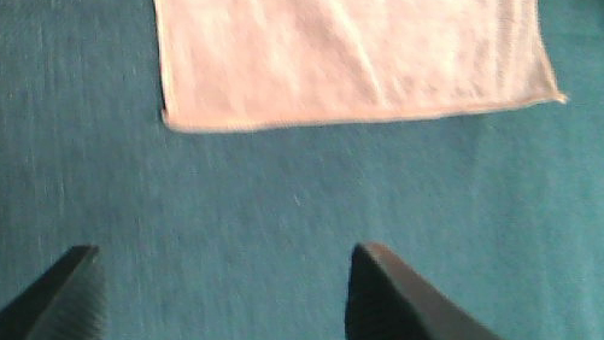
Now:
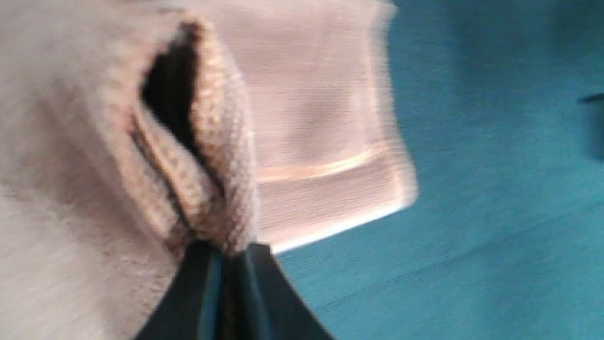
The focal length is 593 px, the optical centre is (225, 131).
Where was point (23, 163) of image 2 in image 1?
out of view
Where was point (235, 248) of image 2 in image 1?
on the gripper
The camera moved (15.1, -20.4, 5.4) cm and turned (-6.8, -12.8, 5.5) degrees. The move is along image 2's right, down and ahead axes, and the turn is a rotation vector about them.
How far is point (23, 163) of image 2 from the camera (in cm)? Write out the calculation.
Same point in image 1: out of view, so can't triangulate
Depth ≈ 20.3 cm
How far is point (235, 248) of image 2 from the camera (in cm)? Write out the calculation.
Same point in image 1: it moves with the camera, so can't triangulate
Depth ≈ 11.5 cm
